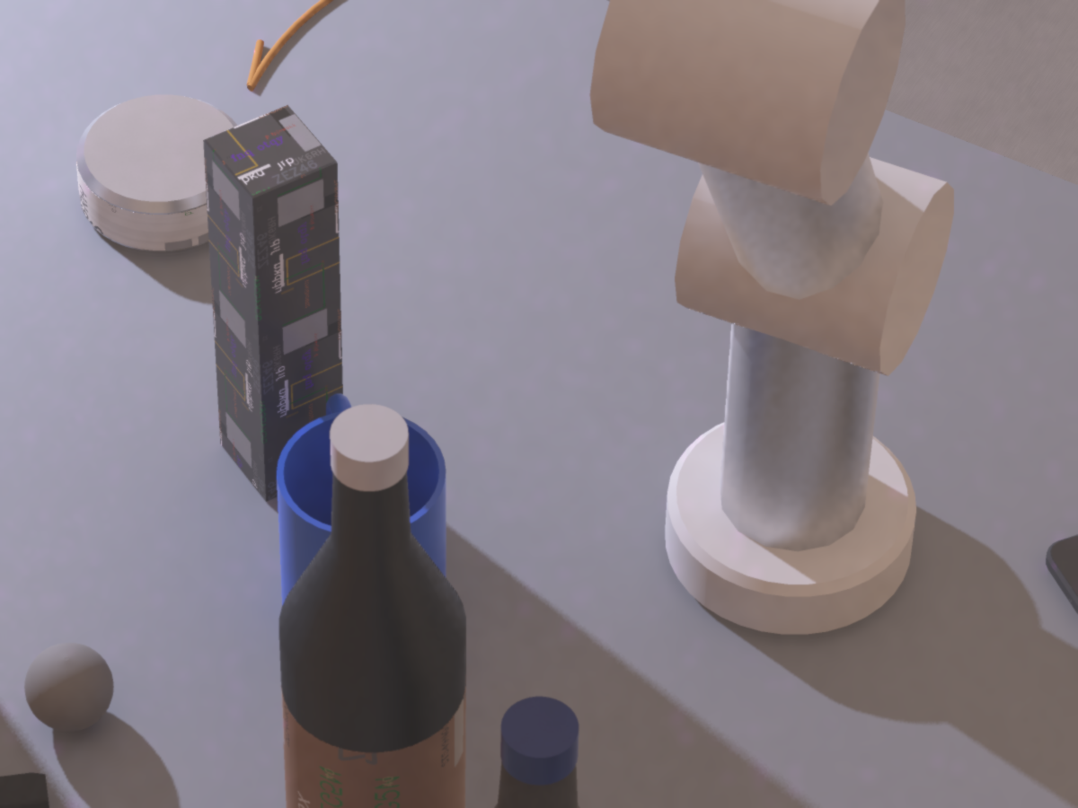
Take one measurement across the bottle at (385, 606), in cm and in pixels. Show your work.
Actual span ≈ 7.3 cm
Edge pixels: (282, 606), (463, 606)
Span in the image = 463 − 282 = 181 px
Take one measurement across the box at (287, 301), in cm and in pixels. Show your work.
Actual span ≈ 6.1 cm
Edge pixels: (213, 306), (339, 299)
Span in the image = √((339 − 213)² + (306 − 299)²) = 126 px
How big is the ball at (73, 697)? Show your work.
Actual span ≈ 3.9 cm
Edge pixels: (49, 647), (88, 726)
Span in the image = √((88 − 49)² + (726 − 647)²) = 88 px
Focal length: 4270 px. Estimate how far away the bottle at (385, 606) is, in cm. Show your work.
Depth = focal length × actual span ÷ span in the image = 4270 × 7.3 ÷ 181 = 172.2 cm
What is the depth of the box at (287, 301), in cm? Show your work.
Depth = focal length × actual span ÷ span in the image = 4270 × 6.1 ÷ 126 = 206.7 cm
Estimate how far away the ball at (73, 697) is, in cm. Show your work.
Depth = focal length × actual span ÷ span in the image = 4270 × 3.9 ÷ 88 = 189.2 cm
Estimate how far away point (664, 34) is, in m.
1.617
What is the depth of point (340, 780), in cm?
174.7
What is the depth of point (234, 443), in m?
2.024
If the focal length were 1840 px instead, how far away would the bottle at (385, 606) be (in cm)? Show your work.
Depth = focal length × actual span ÷ span in the image = 1840 × 7.3 ÷ 181 = 74.2 cm
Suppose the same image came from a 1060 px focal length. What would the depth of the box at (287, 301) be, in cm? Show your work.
Depth = focal length × actual span ÷ span in the image = 1060 × 6.1 ÷ 126 = 51.3 cm
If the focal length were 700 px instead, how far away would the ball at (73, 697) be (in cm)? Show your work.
Depth = focal length × actual span ÷ span in the image = 700 × 3.9 ÷ 88 = 31.0 cm
